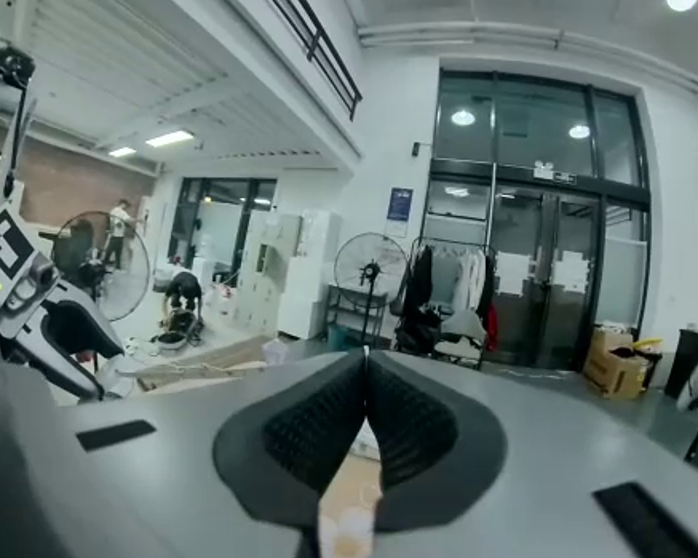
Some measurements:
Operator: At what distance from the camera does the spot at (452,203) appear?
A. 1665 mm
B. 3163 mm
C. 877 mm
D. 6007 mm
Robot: B
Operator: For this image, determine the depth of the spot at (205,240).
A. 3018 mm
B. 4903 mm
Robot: B
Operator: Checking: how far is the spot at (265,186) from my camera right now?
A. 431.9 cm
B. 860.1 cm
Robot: A
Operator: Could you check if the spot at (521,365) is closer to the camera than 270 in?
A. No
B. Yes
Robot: B
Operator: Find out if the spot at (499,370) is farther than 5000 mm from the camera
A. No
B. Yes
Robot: A
